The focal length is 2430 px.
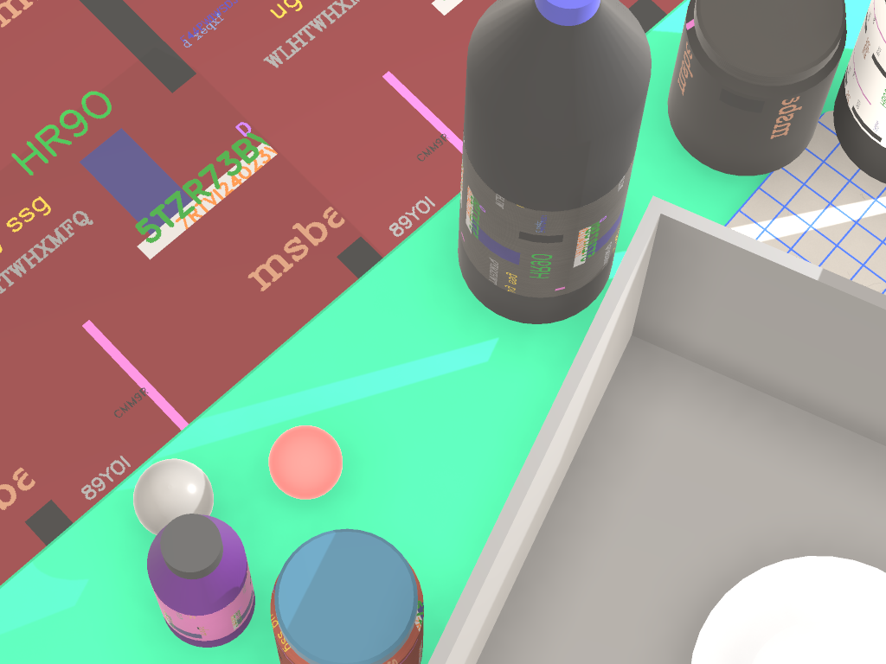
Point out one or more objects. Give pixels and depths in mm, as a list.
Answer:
- jar (348, 603): 1188 mm
- bottle (202, 580): 1201 mm

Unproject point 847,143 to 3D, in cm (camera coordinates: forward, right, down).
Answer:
(138.5, 23.1, -10.7)

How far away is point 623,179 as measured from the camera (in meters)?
1.222

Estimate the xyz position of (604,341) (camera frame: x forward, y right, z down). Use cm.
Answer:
(119.9, 8.0, 0.5)

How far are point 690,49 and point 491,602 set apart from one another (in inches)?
12.61

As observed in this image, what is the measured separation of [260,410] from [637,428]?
207 mm

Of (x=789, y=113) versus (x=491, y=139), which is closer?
(x=491, y=139)

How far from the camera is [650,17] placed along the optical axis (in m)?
2.354

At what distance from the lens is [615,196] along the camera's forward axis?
48.49 inches

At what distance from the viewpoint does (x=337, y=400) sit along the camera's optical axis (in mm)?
1338

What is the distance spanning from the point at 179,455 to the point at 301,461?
81 mm

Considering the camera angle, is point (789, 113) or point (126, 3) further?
point (126, 3)

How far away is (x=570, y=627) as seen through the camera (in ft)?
4.234

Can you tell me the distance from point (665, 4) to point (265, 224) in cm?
45.0

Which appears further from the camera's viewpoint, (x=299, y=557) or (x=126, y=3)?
(x=126, y=3)

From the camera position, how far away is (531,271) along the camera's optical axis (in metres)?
1.285

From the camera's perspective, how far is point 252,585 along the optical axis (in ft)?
4.170

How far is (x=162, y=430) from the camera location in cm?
219.6
